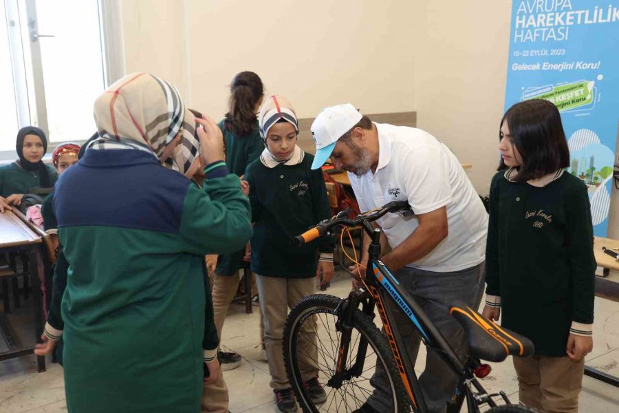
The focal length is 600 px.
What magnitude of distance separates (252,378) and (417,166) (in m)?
1.58

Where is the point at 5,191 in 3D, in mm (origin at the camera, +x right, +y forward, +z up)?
(-1985, 3908, 101)

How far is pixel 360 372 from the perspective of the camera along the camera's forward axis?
2115 millimetres

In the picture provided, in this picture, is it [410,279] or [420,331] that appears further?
[410,279]

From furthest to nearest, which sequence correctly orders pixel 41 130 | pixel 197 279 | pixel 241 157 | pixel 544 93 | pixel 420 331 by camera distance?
pixel 544 93 → pixel 41 130 → pixel 241 157 → pixel 420 331 → pixel 197 279

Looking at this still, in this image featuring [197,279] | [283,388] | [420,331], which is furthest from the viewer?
[283,388]

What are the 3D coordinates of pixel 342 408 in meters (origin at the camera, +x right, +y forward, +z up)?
(0.14, 2.57, -0.87)

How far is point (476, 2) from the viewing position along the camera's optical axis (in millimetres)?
5539

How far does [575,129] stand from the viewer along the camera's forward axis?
4.57 m

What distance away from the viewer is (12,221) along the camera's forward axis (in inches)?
134

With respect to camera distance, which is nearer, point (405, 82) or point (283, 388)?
point (283, 388)

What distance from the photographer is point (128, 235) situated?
1.28 m

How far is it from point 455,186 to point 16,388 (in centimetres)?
233

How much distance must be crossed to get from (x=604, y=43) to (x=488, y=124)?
143 centimetres

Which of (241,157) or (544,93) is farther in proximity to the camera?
(544,93)

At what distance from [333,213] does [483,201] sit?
5.18ft

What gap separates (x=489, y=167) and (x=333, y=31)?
194 centimetres

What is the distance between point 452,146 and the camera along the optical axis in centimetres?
601

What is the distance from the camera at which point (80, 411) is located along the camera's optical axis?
140 cm

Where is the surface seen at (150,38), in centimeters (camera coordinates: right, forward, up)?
(-119, 450, 126)

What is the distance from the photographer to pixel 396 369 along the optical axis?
1.85 metres

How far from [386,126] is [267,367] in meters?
1.59

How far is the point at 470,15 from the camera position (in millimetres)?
5617
